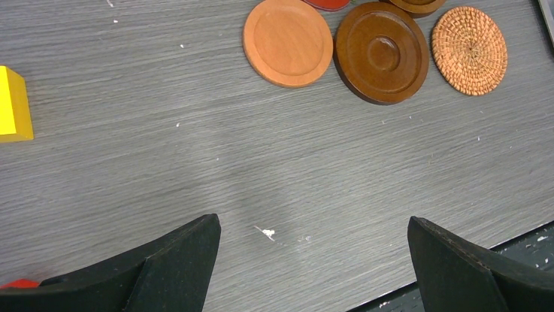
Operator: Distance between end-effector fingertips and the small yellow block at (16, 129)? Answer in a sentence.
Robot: The distance from the fingertips to the small yellow block at (16, 129) is 24.0 centimeters.
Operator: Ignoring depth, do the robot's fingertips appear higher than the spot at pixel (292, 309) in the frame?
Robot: Yes.
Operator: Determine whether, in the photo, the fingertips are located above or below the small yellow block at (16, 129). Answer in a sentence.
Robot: In the photo, the fingertips are below the small yellow block at (16, 129).
